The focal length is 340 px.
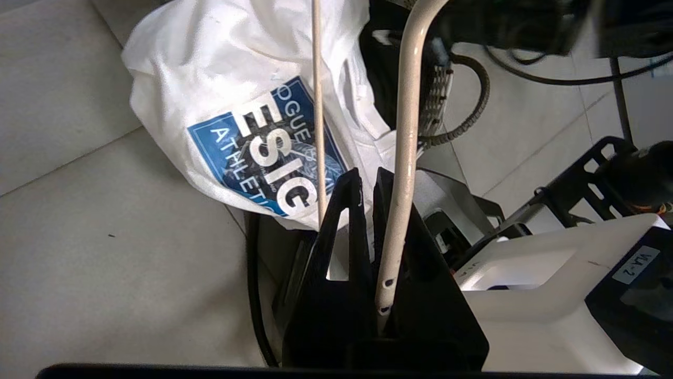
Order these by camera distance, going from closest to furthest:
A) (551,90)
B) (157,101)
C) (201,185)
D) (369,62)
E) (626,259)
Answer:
(626,259), (157,101), (201,185), (369,62), (551,90)

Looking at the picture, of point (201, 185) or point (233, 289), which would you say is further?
point (233, 289)

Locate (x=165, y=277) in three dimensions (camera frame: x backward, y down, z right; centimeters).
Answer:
(-70.9, 17.6, -35.2)

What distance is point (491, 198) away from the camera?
1.077m

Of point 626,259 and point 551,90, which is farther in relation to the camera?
point 551,90

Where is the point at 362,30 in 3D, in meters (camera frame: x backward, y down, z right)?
(-0.458, -0.216, 0.036)

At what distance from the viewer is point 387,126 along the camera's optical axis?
19.59 inches

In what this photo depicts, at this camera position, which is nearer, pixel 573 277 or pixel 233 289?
pixel 573 277

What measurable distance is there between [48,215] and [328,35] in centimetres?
58.7

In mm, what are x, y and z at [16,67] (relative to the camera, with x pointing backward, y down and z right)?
(-560, -203, -519)

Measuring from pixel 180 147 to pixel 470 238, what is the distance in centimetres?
57.0

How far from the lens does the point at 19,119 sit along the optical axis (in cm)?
57.1

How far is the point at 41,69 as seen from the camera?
1.886 ft

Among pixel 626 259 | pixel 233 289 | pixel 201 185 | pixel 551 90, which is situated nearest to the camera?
pixel 626 259

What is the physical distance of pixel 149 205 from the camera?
0.677 meters

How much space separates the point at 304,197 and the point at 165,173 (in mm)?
413

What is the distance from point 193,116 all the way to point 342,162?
17.4 cm

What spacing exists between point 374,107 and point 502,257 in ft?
0.847

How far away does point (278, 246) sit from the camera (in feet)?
2.622

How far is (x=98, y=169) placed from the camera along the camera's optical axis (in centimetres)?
63.1

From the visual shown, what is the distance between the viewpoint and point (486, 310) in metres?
0.306

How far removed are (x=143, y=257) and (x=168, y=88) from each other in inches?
19.27

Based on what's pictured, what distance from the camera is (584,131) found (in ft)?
4.077
